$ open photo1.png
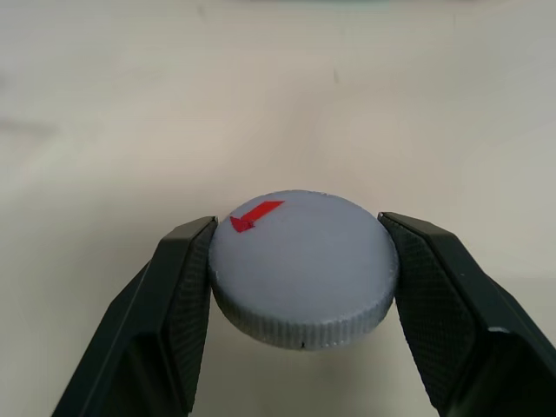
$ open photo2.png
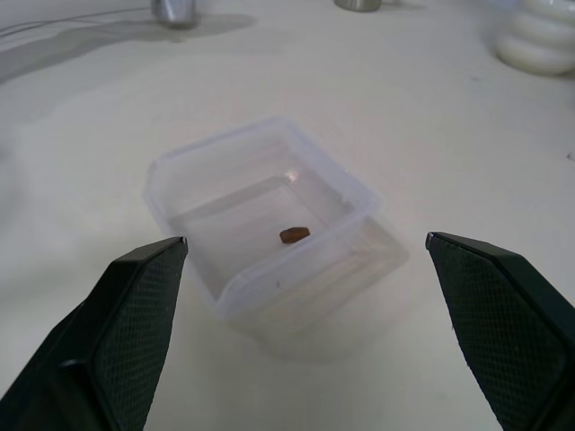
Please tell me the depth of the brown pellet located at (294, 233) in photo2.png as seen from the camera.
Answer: 22.6 cm.
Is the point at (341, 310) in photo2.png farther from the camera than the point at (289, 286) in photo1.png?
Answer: Yes.
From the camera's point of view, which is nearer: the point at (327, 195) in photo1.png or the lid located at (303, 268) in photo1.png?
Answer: The lid located at (303, 268) in photo1.png.
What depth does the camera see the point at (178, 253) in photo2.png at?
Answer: 9.8 cm.
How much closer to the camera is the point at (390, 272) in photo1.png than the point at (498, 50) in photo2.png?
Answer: 37.9 cm.
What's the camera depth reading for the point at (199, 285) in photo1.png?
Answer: 7.7 cm.
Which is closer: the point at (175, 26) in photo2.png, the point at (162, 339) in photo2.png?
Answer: The point at (162, 339) in photo2.png.
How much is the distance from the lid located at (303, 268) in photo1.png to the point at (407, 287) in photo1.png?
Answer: 2.5 cm.
